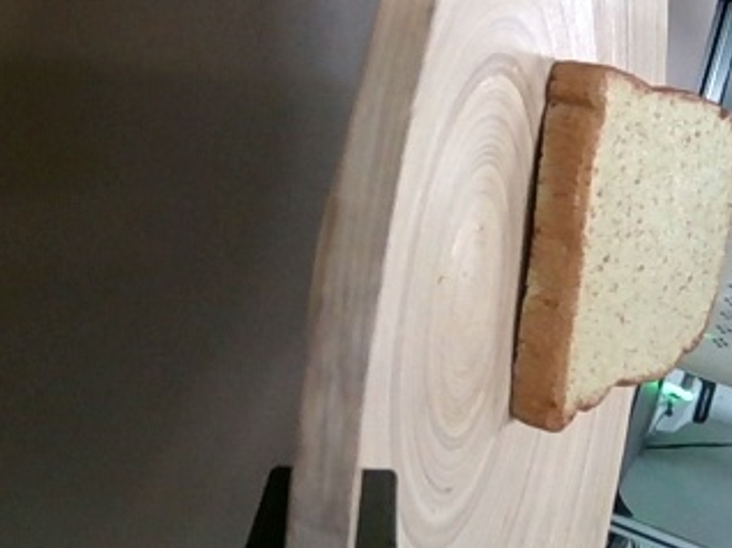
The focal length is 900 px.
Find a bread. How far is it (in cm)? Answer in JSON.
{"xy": [638, 180], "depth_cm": 27.2}
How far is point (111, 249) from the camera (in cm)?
23.4
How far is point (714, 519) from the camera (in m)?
2.188
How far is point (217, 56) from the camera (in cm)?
25.5
